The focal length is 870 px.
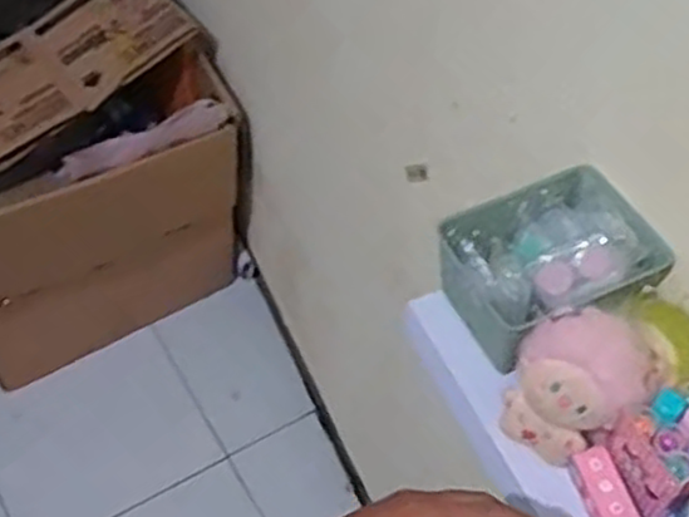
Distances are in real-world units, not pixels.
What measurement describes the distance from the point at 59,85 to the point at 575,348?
1140 millimetres

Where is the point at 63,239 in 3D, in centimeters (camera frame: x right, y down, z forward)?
(-46.3, -3.2, 142.8)

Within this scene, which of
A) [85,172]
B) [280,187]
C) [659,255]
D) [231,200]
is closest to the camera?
[659,255]

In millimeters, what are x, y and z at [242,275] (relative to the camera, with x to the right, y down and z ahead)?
(-212, 35, 1820)

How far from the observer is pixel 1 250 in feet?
4.491

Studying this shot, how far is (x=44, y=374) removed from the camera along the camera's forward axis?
64.90 inches

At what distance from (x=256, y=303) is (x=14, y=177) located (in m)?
0.547

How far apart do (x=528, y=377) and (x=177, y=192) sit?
1012 mm

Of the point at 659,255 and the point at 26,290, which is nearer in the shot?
the point at 659,255

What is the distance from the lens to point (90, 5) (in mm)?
1555

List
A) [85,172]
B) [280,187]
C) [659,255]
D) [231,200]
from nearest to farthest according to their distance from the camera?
[659,255] → [85,172] → [231,200] → [280,187]

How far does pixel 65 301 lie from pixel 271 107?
0.533 m

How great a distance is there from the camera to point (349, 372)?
1.667m

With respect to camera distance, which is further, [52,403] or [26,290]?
[52,403]

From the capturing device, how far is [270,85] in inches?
65.87

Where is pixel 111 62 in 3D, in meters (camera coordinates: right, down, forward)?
(-0.397, -0.334, 1.478)

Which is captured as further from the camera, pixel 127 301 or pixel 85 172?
pixel 127 301

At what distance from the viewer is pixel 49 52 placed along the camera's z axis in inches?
58.47

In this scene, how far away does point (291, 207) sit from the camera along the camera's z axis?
1737 mm

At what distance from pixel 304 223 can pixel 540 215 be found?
1051 mm

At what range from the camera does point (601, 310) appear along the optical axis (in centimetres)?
58.2

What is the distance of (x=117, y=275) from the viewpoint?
156.8 cm

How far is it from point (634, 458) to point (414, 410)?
1.014 meters
